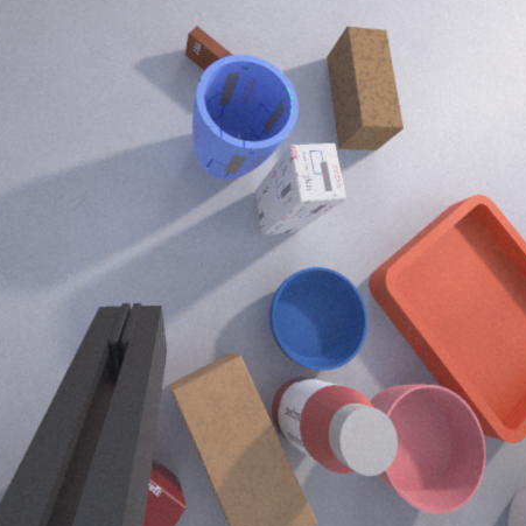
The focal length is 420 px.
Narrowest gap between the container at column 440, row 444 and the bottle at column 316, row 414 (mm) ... 18 millimeters
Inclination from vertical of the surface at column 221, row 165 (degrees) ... 6 degrees
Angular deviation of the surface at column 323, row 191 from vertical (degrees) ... 90 degrees
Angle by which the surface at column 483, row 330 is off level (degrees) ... 0 degrees
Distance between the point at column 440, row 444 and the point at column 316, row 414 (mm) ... 133 millimeters
